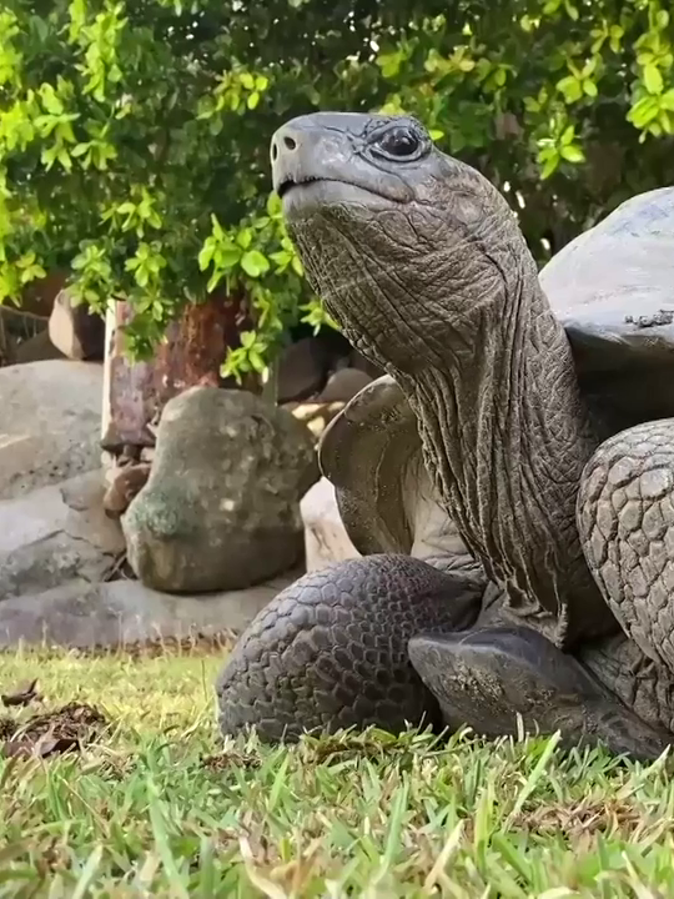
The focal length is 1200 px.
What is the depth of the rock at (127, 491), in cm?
705.9
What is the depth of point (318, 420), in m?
7.15
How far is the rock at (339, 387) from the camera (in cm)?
775.8
